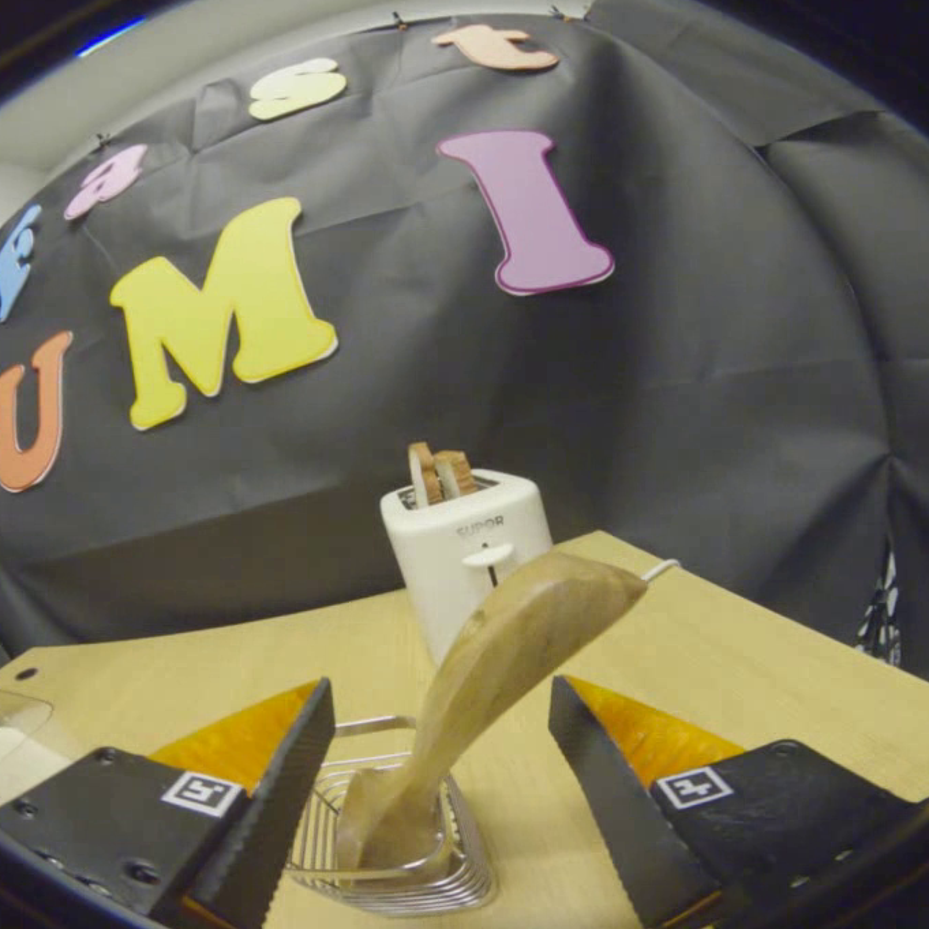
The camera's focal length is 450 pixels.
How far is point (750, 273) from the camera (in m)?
0.41
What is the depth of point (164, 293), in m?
0.51
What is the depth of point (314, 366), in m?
0.52
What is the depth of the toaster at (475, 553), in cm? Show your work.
Actual span: about 12.4 cm
Edges: (404, 579), (548, 527)
Span in the image = sqrt((548 - 404)^2 + (579 - 527)^2) = 153 px
Depth = focal length * actual span / span in the image = 450 * 12.4 / 153 = 36.5 cm
